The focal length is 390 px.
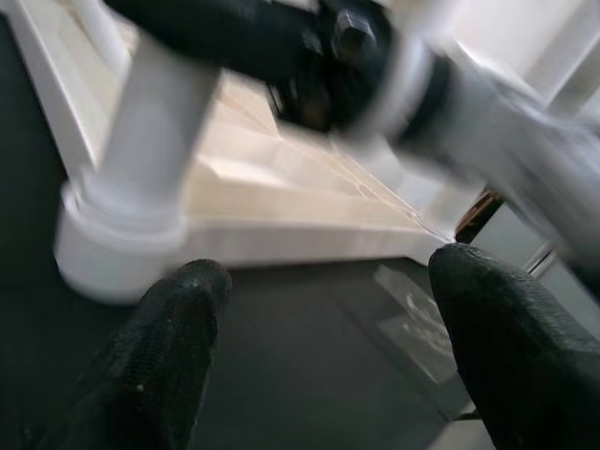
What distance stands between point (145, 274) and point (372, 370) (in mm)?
187

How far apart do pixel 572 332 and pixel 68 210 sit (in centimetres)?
22.1

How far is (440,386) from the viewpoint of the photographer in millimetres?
330

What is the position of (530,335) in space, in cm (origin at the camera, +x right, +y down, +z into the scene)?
(3.7, 1.8, 6.2)

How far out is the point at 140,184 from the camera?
207 mm

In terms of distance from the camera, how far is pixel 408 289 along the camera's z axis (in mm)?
464

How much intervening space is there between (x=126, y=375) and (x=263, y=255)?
0.269 m

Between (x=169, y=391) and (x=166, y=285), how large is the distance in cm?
2.4

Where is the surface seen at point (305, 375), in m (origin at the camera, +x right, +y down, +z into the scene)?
(0.004, 0.103, 0.264)

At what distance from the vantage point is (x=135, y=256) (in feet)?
0.705

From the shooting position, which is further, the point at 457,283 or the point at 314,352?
the point at 314,352

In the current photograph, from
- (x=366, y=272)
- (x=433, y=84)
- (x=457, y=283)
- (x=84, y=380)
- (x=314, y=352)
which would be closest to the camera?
(x=84, y=380)

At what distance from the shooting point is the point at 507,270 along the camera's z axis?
76 millimetres

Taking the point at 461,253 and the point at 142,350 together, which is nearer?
the point at 142,350

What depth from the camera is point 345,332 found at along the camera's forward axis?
32.9 cm

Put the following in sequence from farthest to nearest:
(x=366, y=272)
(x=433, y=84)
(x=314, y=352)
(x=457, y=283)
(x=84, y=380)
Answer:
1. (x=366, y=272)
2. (x=314, y=352)
3. (x=433, y=84)
4. (x=457, y=283)
5. (x=84, y=380)

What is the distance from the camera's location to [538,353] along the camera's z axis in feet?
0.200

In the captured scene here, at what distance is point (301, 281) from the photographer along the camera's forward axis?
362 mm

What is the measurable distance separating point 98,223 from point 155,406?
0.167 meters

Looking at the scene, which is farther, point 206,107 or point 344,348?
point 344,348

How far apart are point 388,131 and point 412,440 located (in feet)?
0.690

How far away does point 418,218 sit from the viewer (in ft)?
1.775

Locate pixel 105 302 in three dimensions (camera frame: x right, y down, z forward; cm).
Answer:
(-11.1, 4.4, 22.3)
